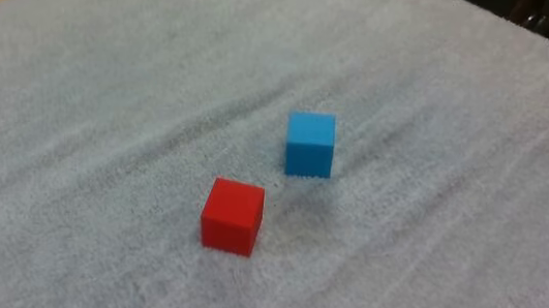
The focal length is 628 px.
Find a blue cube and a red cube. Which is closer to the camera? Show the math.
Blue cube: at (311, 145), depth ≈ 50.6 cm
Red cube: at (231, 216), depth ≈ 45.3 cm
Compare the depths: 45.3 < 50.6
Closer: red cube
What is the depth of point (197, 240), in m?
0.477
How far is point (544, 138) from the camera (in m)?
0.541
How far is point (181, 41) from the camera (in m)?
0.671
